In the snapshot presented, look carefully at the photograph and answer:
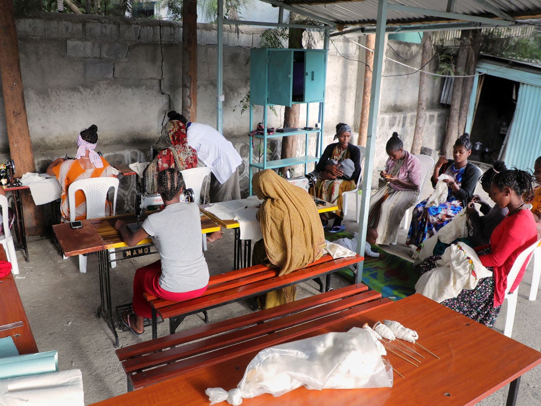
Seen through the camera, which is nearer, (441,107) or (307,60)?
(307,60)

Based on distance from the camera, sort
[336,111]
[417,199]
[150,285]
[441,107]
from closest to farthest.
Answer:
[150,285] < [417,199] < [336,111] < [441,107]

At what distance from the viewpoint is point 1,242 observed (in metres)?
4.47

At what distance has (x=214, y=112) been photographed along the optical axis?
7.34 meters

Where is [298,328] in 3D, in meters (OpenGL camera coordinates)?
(0.16, -0.72, -2.70)

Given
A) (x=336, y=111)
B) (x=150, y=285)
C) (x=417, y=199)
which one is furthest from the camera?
(x=336, y=111)

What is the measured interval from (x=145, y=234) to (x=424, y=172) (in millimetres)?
3633

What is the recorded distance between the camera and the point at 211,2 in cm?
1132

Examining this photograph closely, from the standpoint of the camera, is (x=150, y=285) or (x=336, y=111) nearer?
(x=150, y=285)

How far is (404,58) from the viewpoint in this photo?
382 inches

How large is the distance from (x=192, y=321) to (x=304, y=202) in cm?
142

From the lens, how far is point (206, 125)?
587 centimetres

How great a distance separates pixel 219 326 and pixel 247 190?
16.4ft

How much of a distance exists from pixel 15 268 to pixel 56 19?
3.05 metres

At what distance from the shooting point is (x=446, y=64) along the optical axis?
10.0 m

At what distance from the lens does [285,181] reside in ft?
11.9

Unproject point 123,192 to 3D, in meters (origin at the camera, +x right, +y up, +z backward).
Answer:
(-2.06, 0.15, -6.58)

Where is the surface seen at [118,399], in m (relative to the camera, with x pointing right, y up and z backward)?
(-0.62, -0.80, -1.92)

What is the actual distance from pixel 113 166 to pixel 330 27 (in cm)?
372

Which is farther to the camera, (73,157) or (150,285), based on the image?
(73,157)

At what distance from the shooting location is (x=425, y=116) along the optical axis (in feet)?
33.3

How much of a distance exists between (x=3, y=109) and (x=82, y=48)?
3.98ft

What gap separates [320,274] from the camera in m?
3.79
